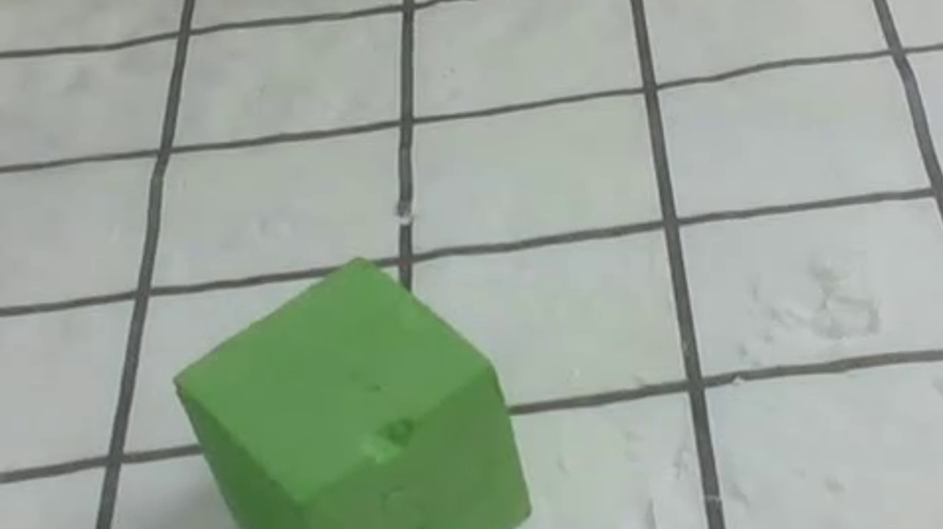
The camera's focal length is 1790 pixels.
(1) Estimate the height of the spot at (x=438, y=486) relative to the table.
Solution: It's 21 millimetres up.
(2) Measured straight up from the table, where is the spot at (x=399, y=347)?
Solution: Its height is 35 millimetres.
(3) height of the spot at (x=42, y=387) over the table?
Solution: Its height is 0 millimetres.
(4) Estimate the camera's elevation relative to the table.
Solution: The camera is at 209 millimetres.
